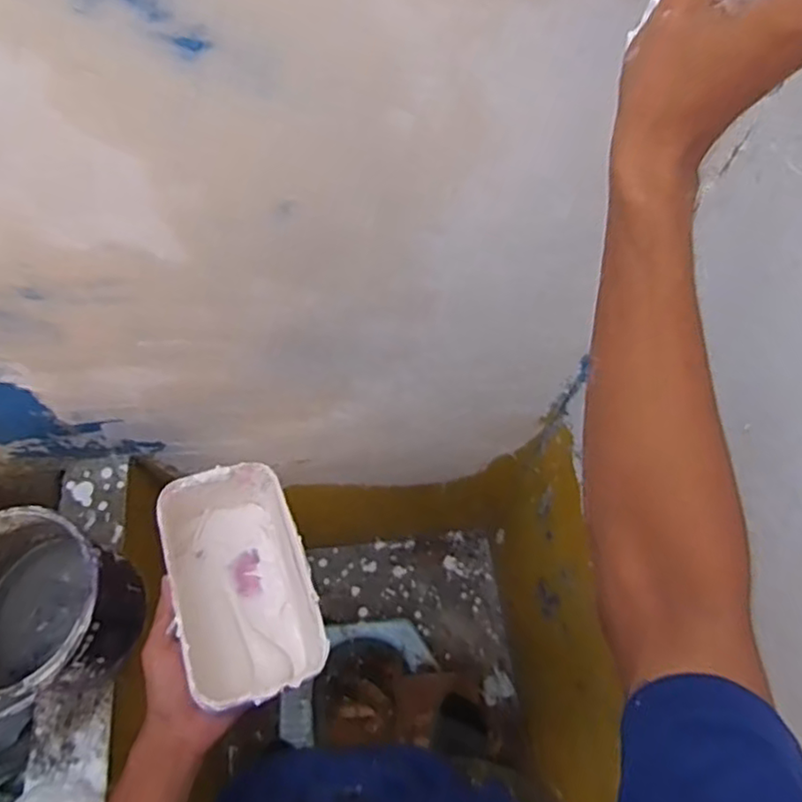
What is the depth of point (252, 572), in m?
0.53
